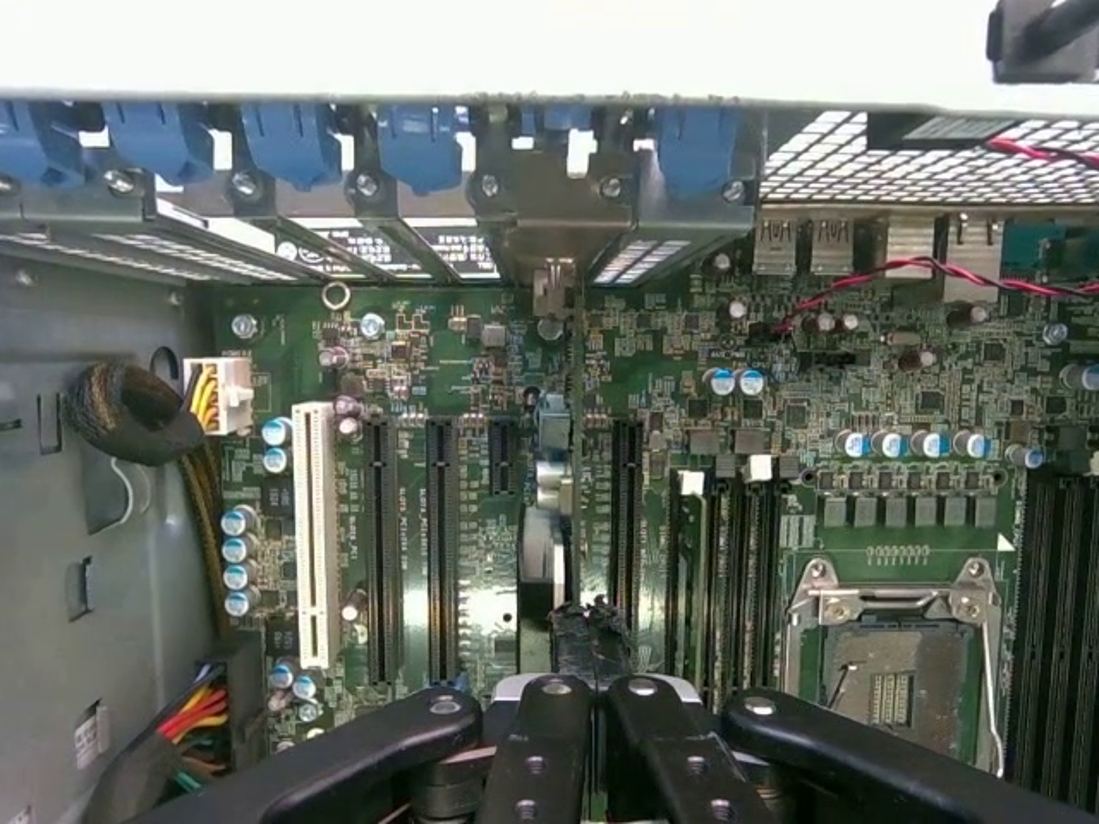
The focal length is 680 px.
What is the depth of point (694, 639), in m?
0.23
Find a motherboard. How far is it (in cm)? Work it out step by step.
Pixel: (787, 490)
Opposite edges: (224, 476), (1024, 502)
Size in the image = sqrt((1024 - 224)**2 + (502 - 476)**2) = 800 px
Actual size ~ 27.2 cm
Depth = focal length * actual size / size in the image = 680 * 27.2 / 800 = 23.1 cm
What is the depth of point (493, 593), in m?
0.23
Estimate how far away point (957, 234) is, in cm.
19.3
